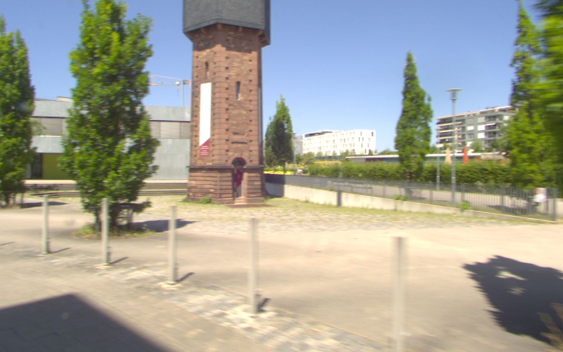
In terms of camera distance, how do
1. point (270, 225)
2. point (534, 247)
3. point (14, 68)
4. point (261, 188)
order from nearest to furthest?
point (534, 247)
point (270, 225)
point (14, 68)
point (261, 188)

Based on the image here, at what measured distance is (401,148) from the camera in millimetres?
19826

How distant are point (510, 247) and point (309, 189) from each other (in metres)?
21.1

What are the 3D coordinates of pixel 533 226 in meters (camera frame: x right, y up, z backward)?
(6.95, -1.33, -11.16)

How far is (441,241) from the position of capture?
28.5 feet

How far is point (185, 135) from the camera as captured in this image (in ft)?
151

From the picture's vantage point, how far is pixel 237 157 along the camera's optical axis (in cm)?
2789

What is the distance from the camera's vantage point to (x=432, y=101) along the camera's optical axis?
19.4 metres

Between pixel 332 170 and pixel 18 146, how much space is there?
1933 inches

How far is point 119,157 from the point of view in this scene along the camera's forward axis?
26.8ft

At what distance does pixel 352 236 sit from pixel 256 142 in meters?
20.1

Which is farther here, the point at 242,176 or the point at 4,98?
the point at 242,176

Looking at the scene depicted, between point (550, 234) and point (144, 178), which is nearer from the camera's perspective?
point (144, 178)

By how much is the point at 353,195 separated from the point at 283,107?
60.0ft

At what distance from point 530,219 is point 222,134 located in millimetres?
19537

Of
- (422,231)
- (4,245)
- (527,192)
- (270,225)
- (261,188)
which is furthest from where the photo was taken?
(261,188)

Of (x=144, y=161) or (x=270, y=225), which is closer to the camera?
(x=144, y=161)

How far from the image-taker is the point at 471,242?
8625 mm

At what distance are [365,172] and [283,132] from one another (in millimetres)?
13209

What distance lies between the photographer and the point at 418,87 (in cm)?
1991

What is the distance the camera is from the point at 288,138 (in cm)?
3873

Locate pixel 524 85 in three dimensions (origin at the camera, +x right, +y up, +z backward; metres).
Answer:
(8.17, 2.94, -13.44)

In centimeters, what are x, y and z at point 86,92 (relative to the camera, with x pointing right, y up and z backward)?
(-393, 161, -768)
